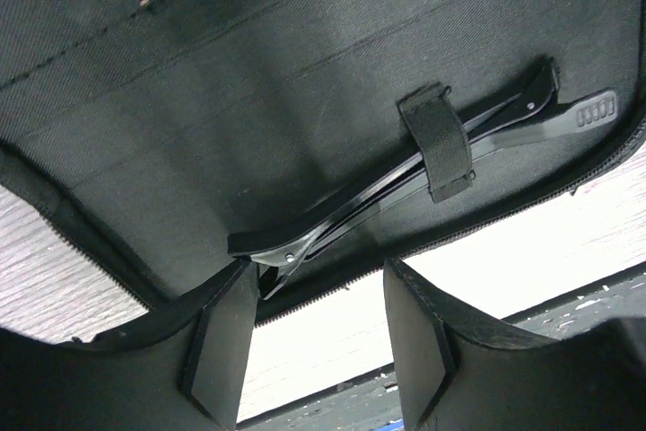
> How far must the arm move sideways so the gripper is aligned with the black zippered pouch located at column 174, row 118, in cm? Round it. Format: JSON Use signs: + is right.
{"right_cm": -5}
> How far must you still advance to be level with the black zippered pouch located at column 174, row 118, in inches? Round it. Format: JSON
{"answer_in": 1}
